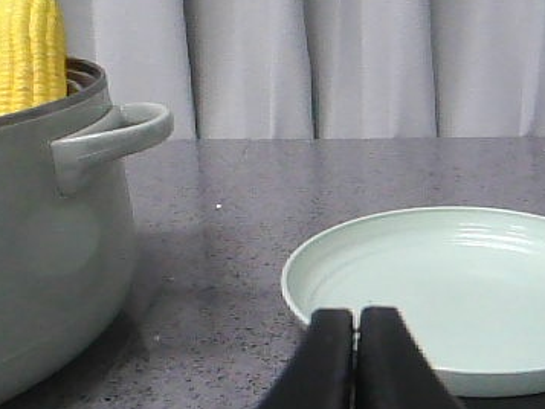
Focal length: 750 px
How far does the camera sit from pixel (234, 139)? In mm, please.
Pixel (234, 139) appears at a camera distance of 810 mm.
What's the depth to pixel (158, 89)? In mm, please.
The photo places pixel (158, 89) at a depth of 799 mm.
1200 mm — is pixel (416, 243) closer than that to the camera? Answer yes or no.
Yes
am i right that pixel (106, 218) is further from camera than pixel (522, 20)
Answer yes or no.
No
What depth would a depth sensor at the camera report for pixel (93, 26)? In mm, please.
Looking through the camera, pixel (93, 26) is about 789 mm away.
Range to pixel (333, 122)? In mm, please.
The camera is separated from pixel (333, 122) by 802 mm.
